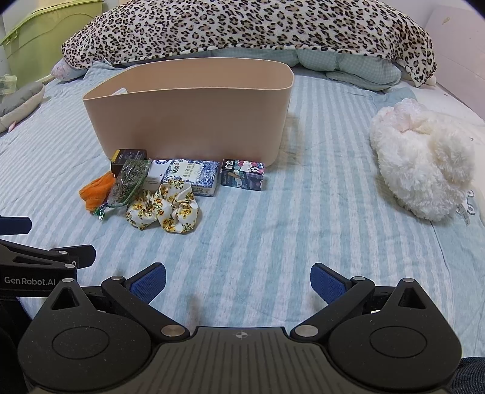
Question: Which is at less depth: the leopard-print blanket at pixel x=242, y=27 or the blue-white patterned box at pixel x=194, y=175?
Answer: the blue-white patterned box

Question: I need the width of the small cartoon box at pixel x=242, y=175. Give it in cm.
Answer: approximately 3.5 cm

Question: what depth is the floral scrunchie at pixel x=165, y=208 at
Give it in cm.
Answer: approximately 22.3 cm

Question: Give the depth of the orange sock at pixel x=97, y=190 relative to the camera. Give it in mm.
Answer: approximately 240 mm

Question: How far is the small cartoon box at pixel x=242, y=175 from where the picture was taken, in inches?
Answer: approximately 10.5 in

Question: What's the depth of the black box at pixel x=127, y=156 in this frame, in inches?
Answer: approximately 10.1 in

